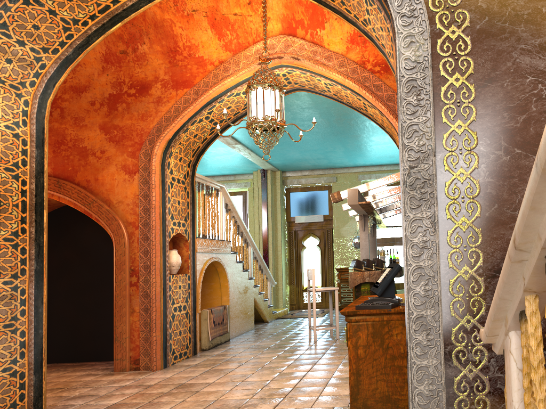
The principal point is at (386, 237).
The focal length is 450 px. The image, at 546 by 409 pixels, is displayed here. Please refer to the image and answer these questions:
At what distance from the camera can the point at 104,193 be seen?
6.71 metres

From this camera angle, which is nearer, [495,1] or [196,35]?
[495,1]

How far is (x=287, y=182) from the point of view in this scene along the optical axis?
47.4ft

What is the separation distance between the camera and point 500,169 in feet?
10.5

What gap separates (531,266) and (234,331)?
8.71 metres

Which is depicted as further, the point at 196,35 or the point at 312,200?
the point at 312,200

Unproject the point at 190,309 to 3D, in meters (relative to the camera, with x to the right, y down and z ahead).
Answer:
(-3.13, 1.18, 7.44)

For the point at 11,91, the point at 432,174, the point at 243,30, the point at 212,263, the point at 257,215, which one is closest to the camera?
the point at 432,174

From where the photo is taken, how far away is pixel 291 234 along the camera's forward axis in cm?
1455

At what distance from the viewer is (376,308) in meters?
3.24

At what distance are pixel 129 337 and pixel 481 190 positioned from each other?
5.76 metres

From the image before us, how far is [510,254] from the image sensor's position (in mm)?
1614

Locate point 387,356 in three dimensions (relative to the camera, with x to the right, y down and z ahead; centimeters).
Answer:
(5, 86, 325)

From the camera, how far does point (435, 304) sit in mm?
3071

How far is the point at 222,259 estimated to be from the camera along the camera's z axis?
885cm

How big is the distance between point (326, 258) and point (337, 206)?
167cm

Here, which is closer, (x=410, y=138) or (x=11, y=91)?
(x=410, y=138)

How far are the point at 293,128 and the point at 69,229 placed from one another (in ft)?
15.3

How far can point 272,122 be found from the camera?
217 inches

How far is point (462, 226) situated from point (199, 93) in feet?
17.1

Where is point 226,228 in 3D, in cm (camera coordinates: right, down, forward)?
(-322, -18, 937)

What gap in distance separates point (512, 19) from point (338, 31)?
381 centimetres

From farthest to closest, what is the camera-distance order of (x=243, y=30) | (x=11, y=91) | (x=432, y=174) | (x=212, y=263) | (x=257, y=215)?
1. (x=257, y=215)
2. (x=212, y=263)
3. (x=243, y=30)
4. (x=11, y=91)
5. (x=432, y=174)
